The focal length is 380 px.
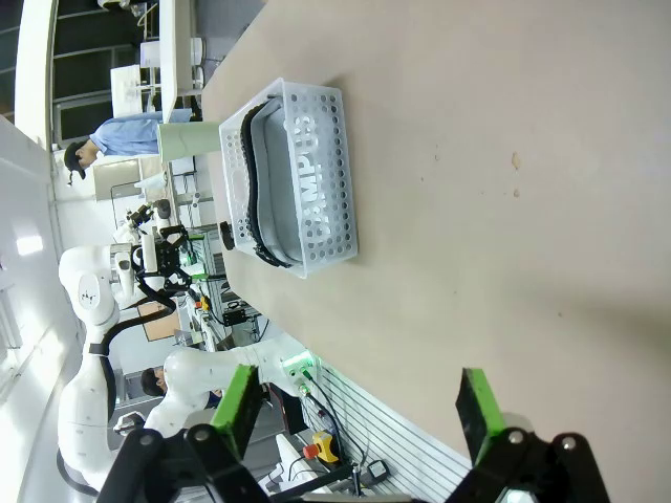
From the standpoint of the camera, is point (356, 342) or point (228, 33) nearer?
point (356, 342)

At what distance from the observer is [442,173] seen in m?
0.300

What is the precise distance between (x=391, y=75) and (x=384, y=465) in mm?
782

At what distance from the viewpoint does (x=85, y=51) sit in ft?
13.820

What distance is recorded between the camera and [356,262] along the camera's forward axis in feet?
1.474

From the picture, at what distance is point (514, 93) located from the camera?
222mm

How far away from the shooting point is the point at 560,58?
0.184 m

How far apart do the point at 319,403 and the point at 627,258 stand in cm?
90.7

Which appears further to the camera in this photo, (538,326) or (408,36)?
(408,36)

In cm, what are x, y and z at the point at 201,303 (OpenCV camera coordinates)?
(-88.2, 29.3, 238.0)

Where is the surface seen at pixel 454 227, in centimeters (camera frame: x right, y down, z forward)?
(9.7, -2.5, 30.2)

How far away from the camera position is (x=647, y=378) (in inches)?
6.70

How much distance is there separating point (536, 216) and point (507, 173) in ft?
0.121

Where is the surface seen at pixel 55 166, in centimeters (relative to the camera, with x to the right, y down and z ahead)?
(-400.8, -132.2, 425.9)

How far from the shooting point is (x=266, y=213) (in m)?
0.419

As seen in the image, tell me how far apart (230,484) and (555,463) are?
0.282ft

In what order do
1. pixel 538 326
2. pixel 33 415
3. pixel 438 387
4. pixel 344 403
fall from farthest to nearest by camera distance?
pixel 33 415 > pixel 344 403 > pixel 438 387 > pixel 538 326

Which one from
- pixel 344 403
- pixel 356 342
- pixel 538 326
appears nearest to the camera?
pixel 538 326

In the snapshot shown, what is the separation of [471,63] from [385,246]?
205mm

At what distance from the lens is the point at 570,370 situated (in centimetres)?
22.4

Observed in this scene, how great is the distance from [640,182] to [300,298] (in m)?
0.535

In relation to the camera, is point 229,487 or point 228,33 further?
point 228,33

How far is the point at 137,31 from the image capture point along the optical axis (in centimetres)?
451.4
